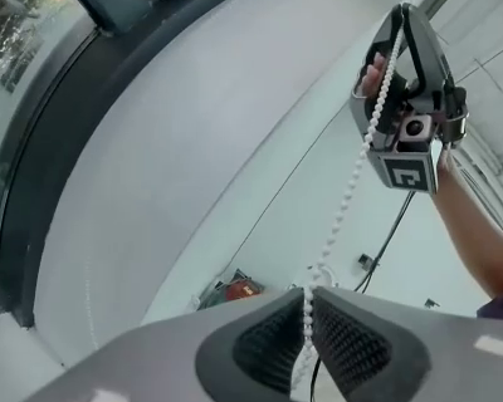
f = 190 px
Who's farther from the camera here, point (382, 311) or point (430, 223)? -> Point (430, 223).
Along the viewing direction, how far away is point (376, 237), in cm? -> Approximately 161.2 centimetres.
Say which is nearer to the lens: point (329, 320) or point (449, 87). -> Point (329, 320).
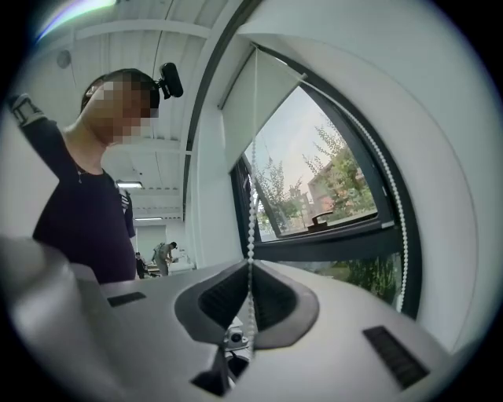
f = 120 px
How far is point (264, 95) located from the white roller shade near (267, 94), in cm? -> Approximately 3.1 centimetres.
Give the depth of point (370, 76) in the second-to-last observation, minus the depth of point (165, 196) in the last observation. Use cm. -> -282.0 centimetres.
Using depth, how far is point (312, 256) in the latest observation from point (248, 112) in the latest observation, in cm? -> Approximately 87.4 centimetres.
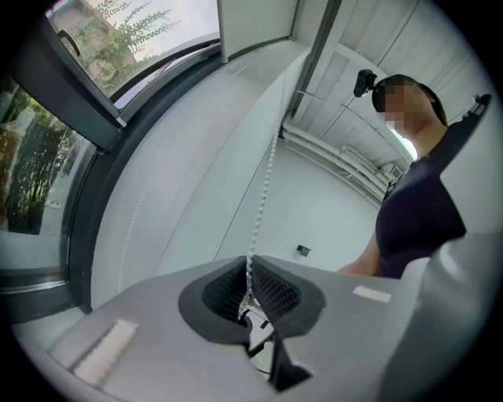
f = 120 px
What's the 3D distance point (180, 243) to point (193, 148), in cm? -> Approximately 21.1 centimetres.
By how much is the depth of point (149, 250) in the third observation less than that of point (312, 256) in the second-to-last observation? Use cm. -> 19.5 centimetres.
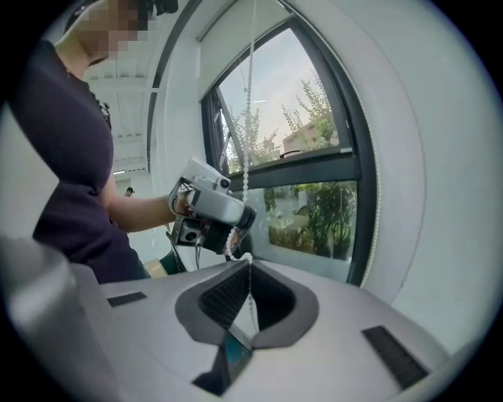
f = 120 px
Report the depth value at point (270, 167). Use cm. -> Approximately 45.6 centimetres.
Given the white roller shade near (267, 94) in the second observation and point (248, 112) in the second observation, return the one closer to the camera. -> The white roller shade near (267, 94) in the second observation.
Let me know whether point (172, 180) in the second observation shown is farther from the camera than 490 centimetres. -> No.
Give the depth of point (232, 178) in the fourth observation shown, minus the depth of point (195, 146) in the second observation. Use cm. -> -100.1 centimetres.
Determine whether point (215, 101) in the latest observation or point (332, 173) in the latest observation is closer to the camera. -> Point (332, 173) in the latest observation.
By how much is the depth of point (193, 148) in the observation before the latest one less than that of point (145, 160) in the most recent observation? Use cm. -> 286.4 centimetres.
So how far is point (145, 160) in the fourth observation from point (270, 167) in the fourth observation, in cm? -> Approximately 475.9 centimetres.
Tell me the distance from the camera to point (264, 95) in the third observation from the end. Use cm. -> Approximately 53.6 centimetres.
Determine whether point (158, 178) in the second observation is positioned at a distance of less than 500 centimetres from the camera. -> Yes.
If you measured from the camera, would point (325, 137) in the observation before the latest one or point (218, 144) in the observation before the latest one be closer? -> Point (218, 144) in the observation before the latest one.
